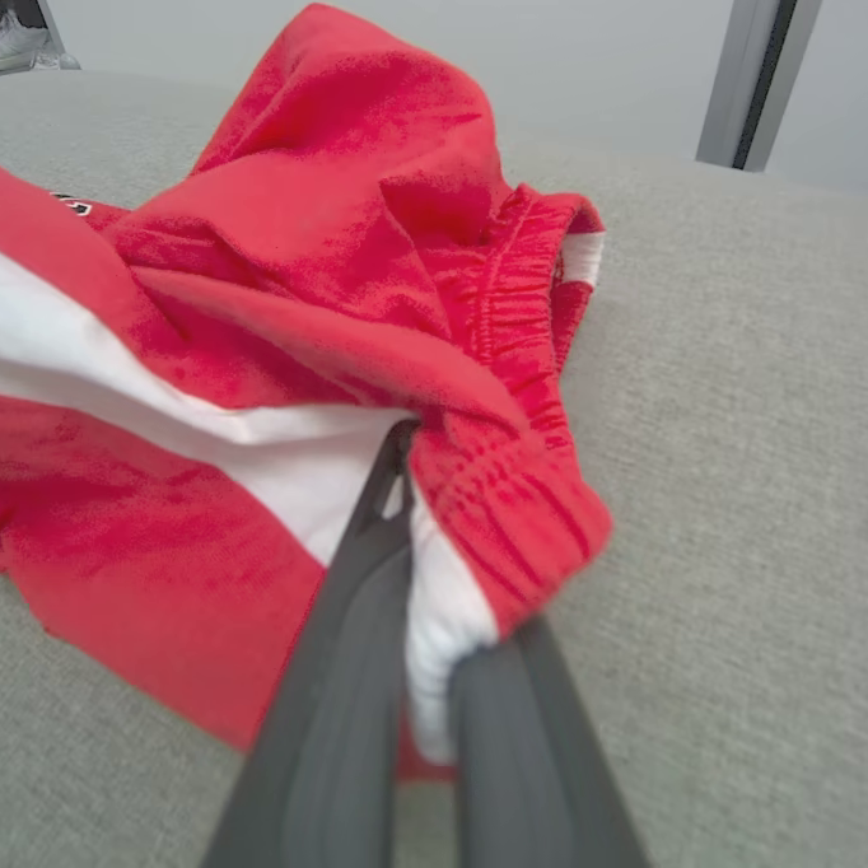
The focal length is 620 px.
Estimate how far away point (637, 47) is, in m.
0.549
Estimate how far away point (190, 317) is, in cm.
12.2
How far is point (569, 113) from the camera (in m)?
0.615
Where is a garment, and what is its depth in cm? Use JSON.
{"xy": [122, 379], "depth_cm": 11.3}
